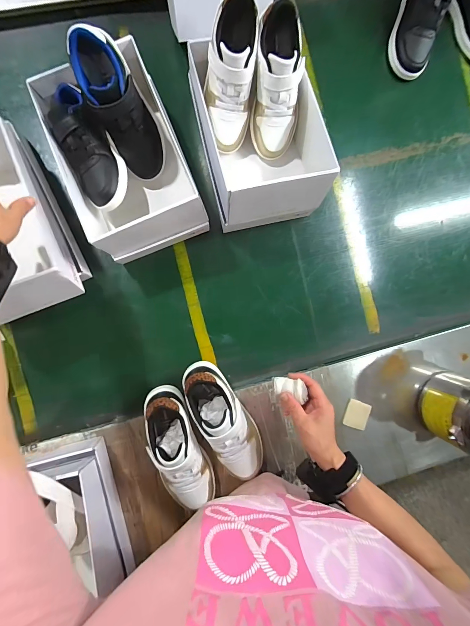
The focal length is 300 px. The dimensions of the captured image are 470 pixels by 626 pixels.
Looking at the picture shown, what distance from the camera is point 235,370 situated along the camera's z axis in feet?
1.969

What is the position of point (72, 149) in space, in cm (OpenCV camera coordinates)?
(-25.5, -25.7, 46.9)

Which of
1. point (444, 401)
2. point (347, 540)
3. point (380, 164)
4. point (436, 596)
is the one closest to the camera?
point (436, 596)

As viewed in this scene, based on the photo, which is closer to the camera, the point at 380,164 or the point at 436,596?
the point at 436,596

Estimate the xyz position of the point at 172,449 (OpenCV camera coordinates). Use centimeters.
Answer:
(-10.2, 22.4, 48.7)

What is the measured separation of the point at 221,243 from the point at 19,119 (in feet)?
1.465

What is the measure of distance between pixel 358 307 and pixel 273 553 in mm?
488

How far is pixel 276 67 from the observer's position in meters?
0.453

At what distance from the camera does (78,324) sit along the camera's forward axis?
0.569 metres

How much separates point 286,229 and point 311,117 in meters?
0.198

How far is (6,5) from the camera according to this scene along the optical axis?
55.2 centimetres

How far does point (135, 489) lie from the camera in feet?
1.828

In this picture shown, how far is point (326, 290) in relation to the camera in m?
0.633

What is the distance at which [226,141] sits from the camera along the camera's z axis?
547mm

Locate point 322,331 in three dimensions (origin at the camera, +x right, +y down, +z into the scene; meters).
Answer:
(0.186, 0.040, 0.631)

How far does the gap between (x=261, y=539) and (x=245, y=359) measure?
0.341 metres

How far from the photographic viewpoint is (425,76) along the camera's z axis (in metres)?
0.684

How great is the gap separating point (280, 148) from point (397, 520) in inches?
24.81

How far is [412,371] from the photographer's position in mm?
672

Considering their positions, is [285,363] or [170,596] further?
[285,363]

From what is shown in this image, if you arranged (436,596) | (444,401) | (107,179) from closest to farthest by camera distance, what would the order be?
1. (436,596)
2. (107,179)
3. (444,401)

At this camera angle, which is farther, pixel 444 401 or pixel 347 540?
pixel 444 401

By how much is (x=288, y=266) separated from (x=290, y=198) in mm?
150
